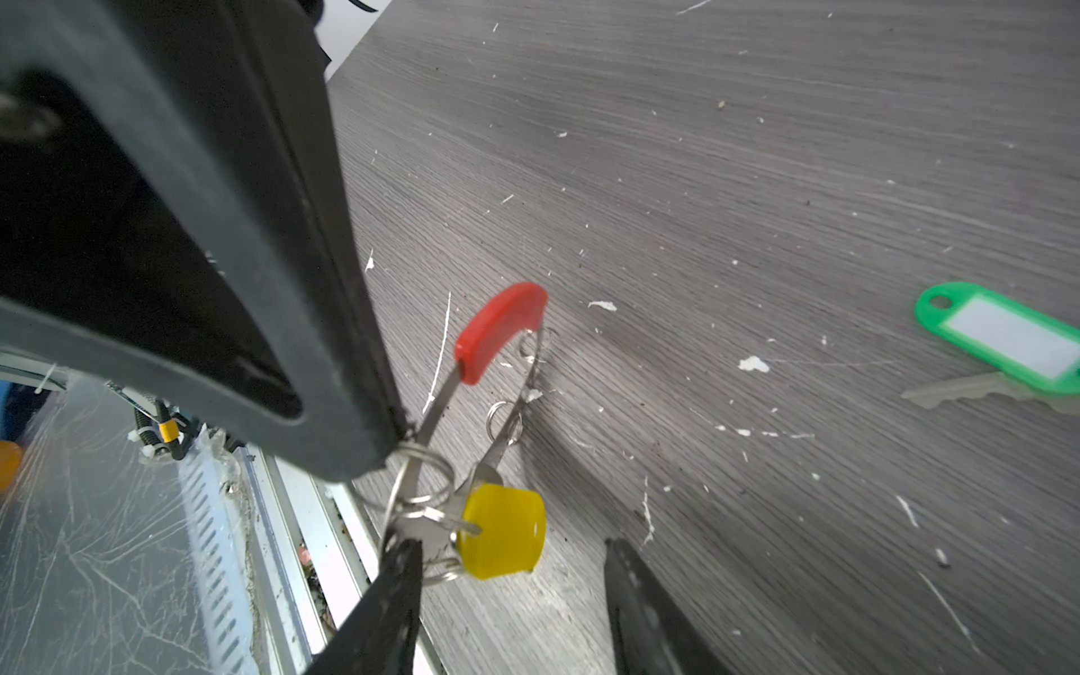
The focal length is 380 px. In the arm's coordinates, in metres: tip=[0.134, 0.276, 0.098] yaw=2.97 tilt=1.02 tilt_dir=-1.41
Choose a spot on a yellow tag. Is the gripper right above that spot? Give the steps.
Yellow tag: pixel (504, 549)
Where the gripper would land: (604, 550)
Gap right in the image ~ -0.008 m
Gap up in the image ~ 0.001 m
Image right, in the arm's axes = (cos(yaw), sin(yaw)) = (cos(2.97), sin(2.97)) = (-0.985, 0.171)
Image up, in the arm's axes = (-sin(yaw), cos(yaw)) = (-0.171, -0.985)
Move = gap right * image right + gap up * image up = -0.008 * (-0.985, 0.171) + 0.001 * (-0.171, -0.985) = (0.008, -0.002) m
Target = tip + move = (0.134, 0.276) + (0.008, -0.002) = (0.142, 0.274) m
Distance to move = sqrt(0.008**2 + (-0.002)**2) = 0.008 m
Lined up (within 0.02 m)? 0.008 < 0.02, so yes
